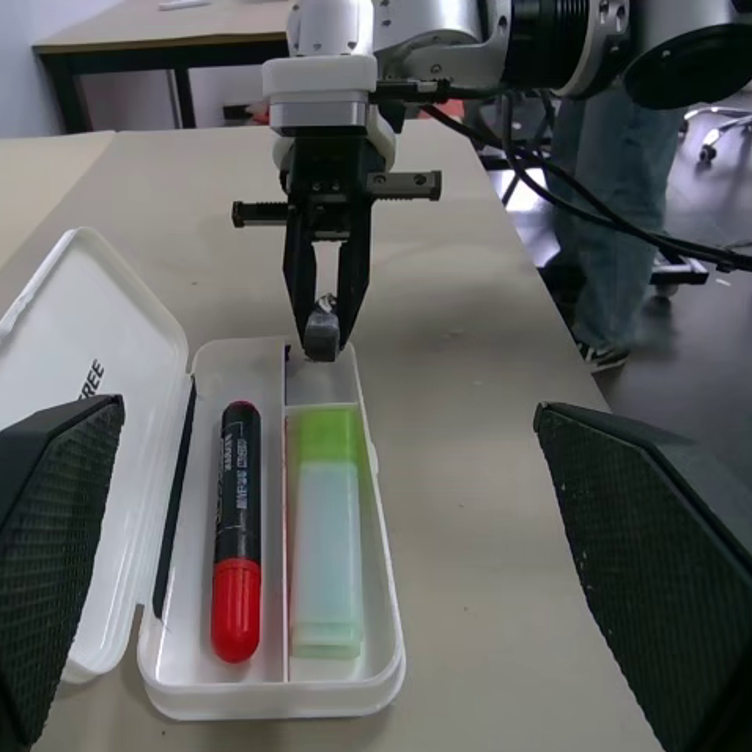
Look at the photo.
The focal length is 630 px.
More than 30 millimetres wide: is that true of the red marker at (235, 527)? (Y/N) N
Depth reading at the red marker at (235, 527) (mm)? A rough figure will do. 242 millimetres
